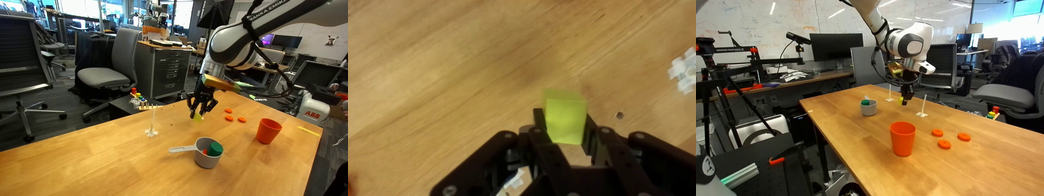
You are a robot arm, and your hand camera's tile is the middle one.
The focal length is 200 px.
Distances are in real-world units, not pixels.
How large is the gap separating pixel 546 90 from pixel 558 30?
7.5 cm

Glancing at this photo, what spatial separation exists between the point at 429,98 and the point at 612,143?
0.163 metres

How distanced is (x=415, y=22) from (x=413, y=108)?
78 millimetres

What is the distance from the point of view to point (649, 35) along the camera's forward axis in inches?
8.66

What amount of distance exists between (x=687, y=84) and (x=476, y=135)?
0.254 m

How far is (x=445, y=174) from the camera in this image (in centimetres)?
20.8

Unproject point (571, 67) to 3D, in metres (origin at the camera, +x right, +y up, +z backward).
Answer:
(0.051, 0.033, -0.211)

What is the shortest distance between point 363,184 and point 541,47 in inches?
8.65

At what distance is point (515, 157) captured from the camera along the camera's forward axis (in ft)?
0.386

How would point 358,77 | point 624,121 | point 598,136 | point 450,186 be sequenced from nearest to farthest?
point 450,186, point 598,136, point 358,77, point 624,121

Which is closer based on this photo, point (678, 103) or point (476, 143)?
point (476, 143)

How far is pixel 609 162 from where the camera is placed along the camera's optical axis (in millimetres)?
93

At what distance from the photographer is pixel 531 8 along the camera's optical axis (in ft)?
0.632

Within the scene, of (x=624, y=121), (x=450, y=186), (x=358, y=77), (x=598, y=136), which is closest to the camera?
(x=450, y=186)

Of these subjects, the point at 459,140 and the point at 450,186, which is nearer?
the point at 450,186

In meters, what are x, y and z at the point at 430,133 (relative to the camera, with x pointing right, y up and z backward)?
(-0.091, -0.034, -0.197)

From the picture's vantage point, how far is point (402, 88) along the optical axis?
0.606 ft

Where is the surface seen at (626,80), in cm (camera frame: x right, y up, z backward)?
(11.7, 2.1, -22.6)

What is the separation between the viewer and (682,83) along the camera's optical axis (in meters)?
0.239

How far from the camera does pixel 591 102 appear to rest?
0.730 ft

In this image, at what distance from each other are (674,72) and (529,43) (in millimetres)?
176

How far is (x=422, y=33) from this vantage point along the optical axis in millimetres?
179

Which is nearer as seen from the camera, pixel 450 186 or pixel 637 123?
pixel 450 186
